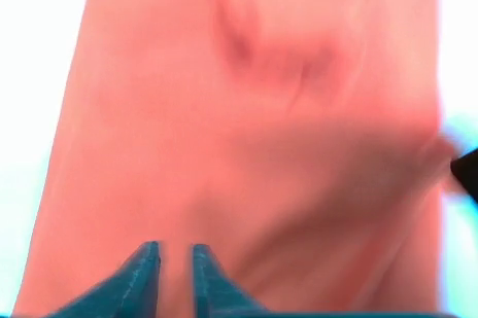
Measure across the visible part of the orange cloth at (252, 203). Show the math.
Real size ≈ 21.7 cm
Endpoints: (41, 203), (439, 203)
Size in the image = 439 − 41 = 398 px
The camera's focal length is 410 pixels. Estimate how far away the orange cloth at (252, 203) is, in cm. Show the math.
Distance from the camera = focal length × real size / size in the image = 410 × 21.7 / 398 = 22.4 cm
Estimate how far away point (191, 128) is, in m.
0.213
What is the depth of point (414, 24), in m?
0.258
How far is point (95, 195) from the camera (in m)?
0.201
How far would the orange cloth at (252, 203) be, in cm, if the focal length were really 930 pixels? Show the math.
Distance from the camera = focal length × real size / size in the image = 930 × 21.7 / 398 = 50.7 cm
